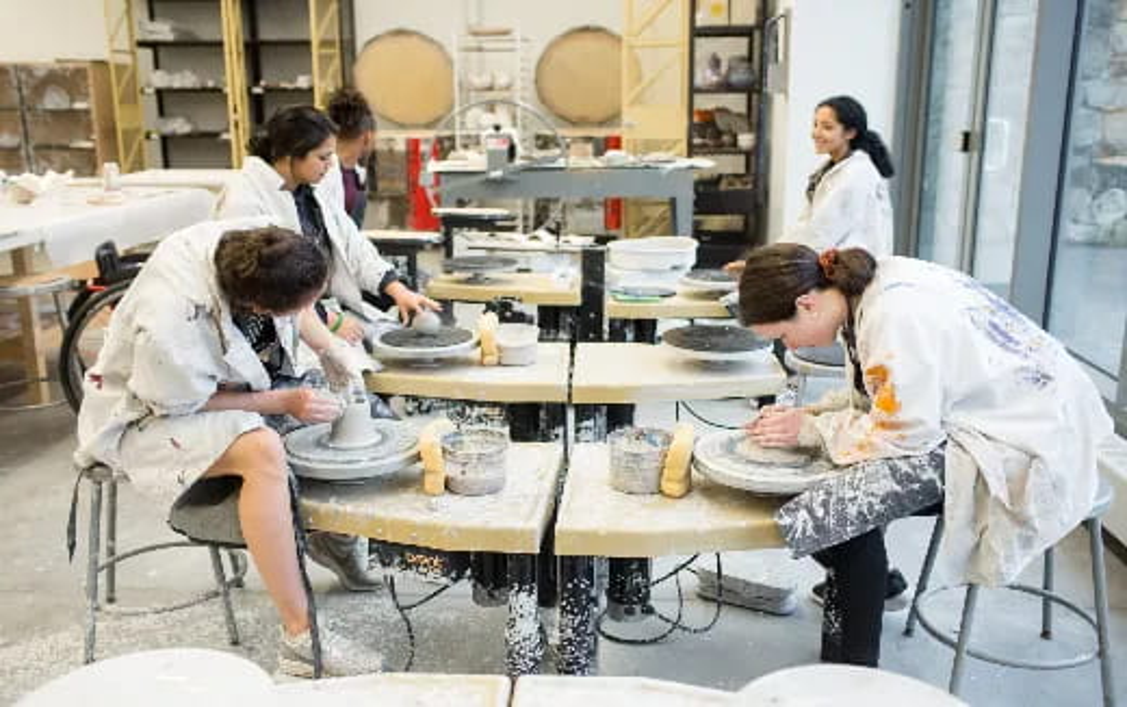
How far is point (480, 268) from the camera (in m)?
3.525
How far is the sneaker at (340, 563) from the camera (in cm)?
263.1
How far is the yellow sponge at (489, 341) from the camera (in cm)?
246.3
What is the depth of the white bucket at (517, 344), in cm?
245.5
